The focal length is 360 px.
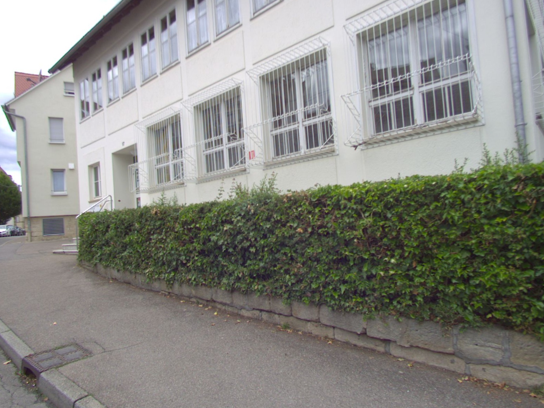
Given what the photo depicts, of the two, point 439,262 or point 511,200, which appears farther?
point 439,262

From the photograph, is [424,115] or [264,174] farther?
[264,174]

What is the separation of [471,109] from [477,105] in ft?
0.53

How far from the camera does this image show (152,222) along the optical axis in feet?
18.7

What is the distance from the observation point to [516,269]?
9.85 feet

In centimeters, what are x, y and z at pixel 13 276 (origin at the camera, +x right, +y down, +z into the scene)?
(-556, 151, 736)

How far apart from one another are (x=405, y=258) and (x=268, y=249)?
58.8 inches

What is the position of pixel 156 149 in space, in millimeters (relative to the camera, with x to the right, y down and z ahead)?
(-3337, -1532, 10204)

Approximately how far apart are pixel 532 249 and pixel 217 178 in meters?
7.19

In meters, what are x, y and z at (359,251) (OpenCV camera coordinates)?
(0.81, 0.43, 3.43)

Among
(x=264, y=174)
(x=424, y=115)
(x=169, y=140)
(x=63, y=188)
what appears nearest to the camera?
(x=424, y=115)

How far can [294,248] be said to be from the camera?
4.06 metres

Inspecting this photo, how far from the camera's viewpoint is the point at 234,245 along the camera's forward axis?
4.45 m

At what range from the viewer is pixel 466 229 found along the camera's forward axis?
2893 mm

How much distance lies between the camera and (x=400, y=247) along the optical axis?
10.6ft

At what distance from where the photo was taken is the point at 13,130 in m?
22.4

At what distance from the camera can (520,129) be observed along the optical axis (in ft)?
16.9

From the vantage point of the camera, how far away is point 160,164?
37.6 feet

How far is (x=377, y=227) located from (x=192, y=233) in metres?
2.73

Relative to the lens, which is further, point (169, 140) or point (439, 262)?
point (169, 140)

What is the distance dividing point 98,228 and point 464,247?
6.55 metres

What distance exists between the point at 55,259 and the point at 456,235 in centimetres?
1048

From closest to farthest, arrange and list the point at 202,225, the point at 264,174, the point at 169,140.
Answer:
the point at 202,225
the point at 264,174
the point at 169,140
